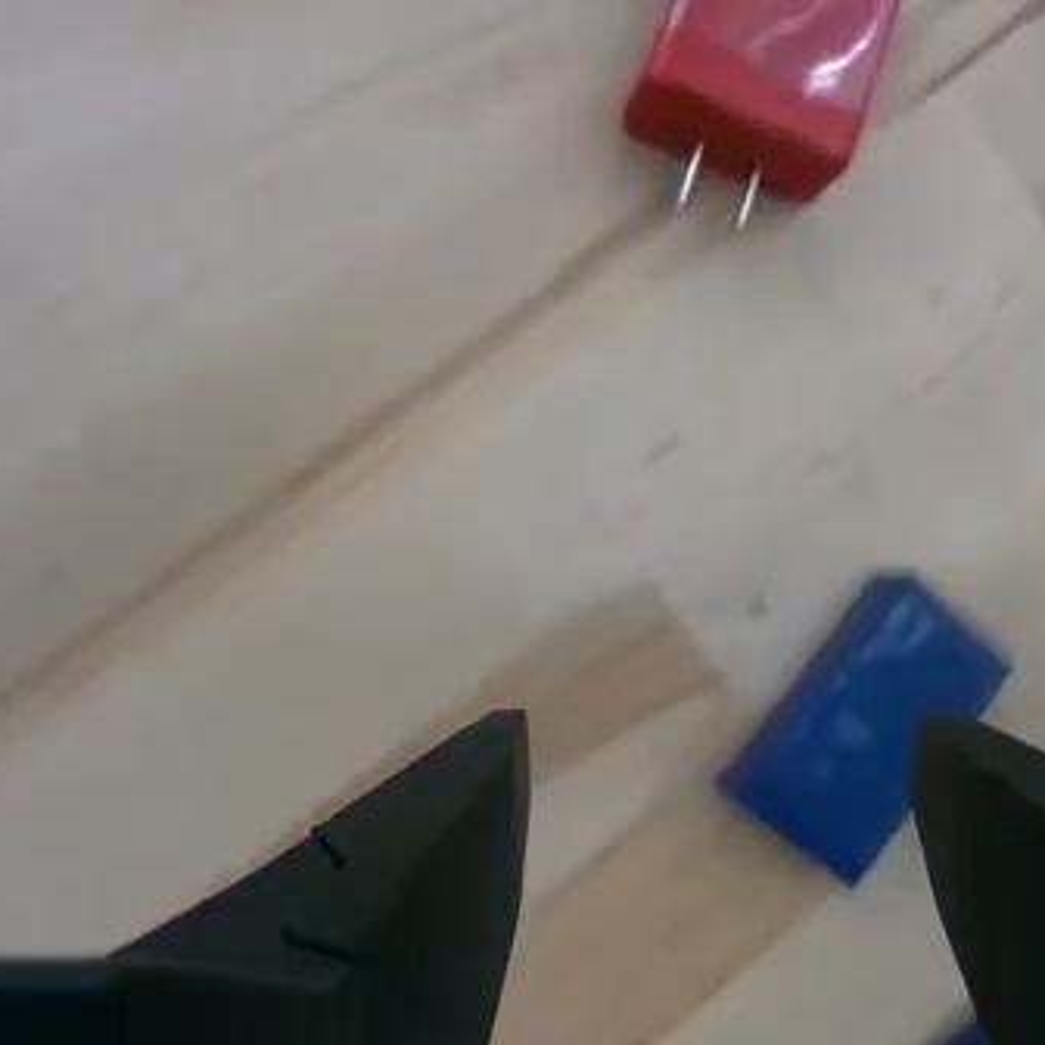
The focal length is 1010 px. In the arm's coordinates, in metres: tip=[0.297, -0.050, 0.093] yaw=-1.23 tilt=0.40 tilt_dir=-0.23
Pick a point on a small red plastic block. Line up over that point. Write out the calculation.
Small red plastic block: at (757, 82)
Spot straight below the gripper: (580, 654)
Error right in the picture ≈ 0.031 m
Error up in the picture ≈ 0.110 m
Picture right, in the arm's axes = (cos(yaw), sin(yaw)) = (cos(-1.23), sin(-1.23)) = (0.334, -0.942)
Picture up, in the arm's axes = (-sin(yaw), cos(yaw)) = (0.942, 0.334)
Move = error right × picture right + error up × picture up = 0.031 × (0.334, -0.942) + 0.110 × (0.942, 0.334) = (0.114, 0.008) m
Goal = tip + move = (0.297, -0.050) + (0.114, 0.008) = (0.411, -0.042) m
Length of the move = √(0.114² + 0.008²) = 0.114 m
Lined up before moving (within 0.02 m)? 0.114 ≥ 0.02, so no
